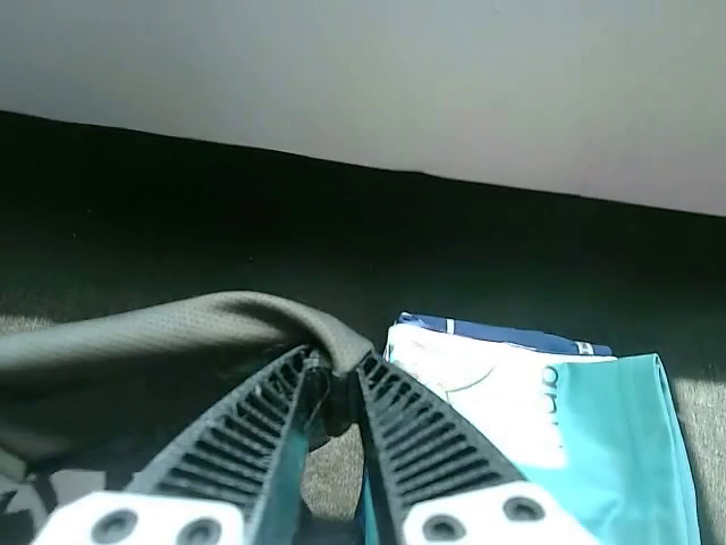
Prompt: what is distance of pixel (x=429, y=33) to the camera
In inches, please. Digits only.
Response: 14.1

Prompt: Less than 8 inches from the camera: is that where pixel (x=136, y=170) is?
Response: no

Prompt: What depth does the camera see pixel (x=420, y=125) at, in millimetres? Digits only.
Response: 431

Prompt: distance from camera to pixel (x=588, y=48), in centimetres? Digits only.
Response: 36.2

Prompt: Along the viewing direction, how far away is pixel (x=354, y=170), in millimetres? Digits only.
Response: 452

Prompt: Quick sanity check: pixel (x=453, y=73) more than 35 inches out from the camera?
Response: no

